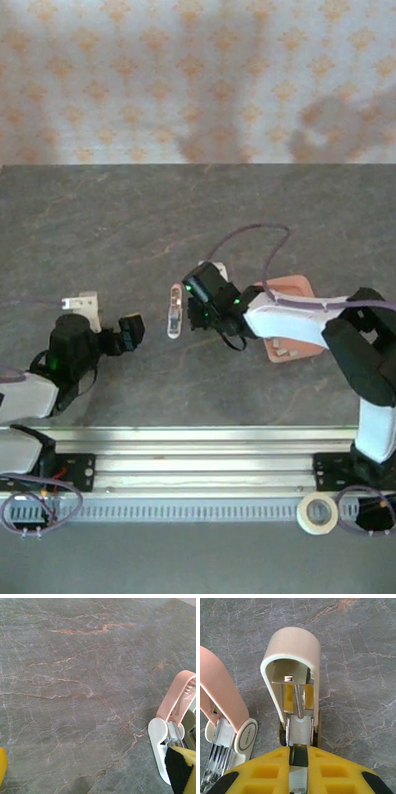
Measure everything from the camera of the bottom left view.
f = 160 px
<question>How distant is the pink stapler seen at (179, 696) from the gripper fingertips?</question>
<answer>117 mm</answer>
